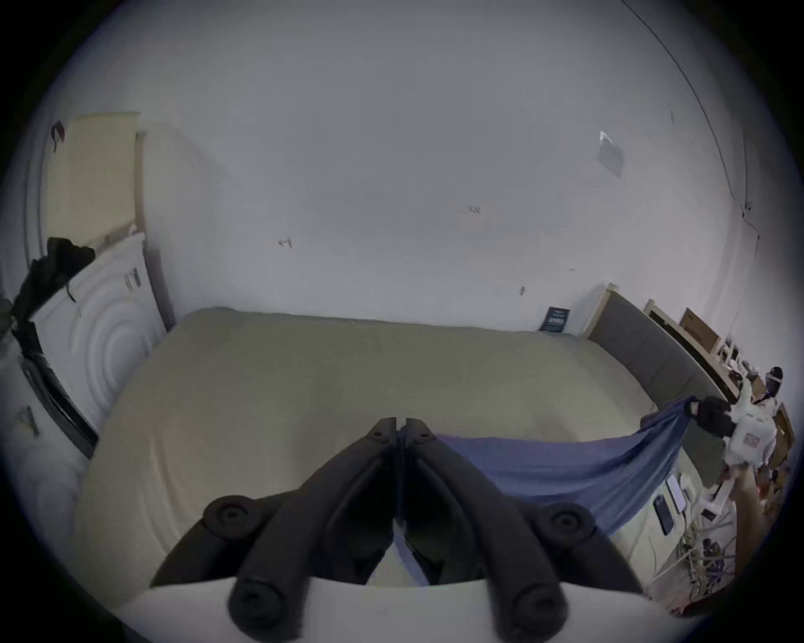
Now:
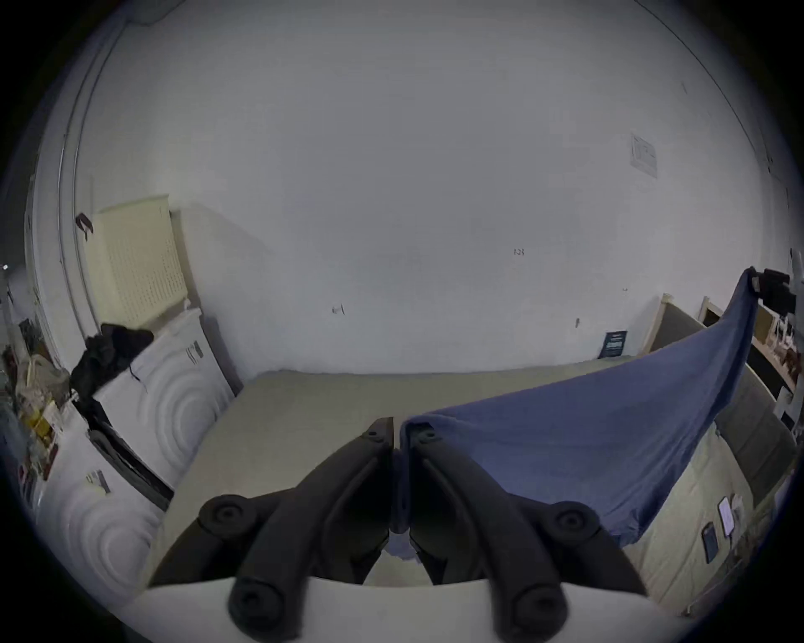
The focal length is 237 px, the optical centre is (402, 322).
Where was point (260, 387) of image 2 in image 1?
[196, 326]
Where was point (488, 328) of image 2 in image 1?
[434, 280]
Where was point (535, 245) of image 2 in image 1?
[491, 208]
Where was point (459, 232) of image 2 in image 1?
[420, 180]
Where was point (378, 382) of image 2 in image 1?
[316, 323]
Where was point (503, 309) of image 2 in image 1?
[451, 263]
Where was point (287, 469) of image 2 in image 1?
[213, 403]
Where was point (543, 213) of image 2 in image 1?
[505, 180]
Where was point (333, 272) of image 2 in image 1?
[287, 201]
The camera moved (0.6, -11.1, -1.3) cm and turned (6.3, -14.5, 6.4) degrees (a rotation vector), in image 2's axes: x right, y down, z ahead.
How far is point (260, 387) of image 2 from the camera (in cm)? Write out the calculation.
Match in image 1: (196, 326)
Lens distortion: too large to triangulate
Estimated depth ≈ 85.1 cm
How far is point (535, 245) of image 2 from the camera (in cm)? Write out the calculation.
Match in image 1: (491, 208)
Lens distortion: too large to triangulate
Estimated depth ≈ 71.3 cm
